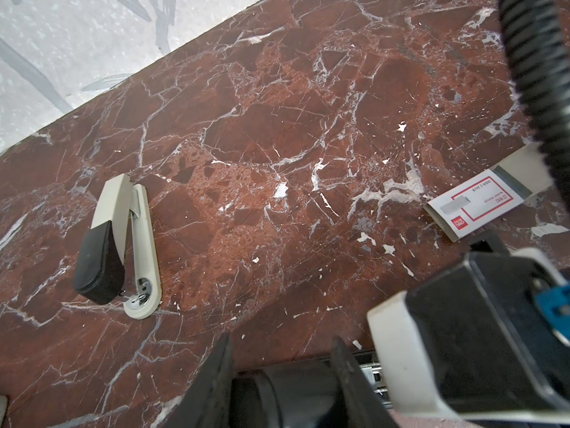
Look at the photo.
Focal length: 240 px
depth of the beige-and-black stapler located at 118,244 Its depth is about 0.217 meters.
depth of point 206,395 Its depth is about 0.066 meters.
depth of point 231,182 Its depth is about 0.288 meters.
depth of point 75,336 Its depth is about 0.239 meters.
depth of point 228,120 Its depth is about 0.336 meters.
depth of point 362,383 Its depth is about 0.069 meters.
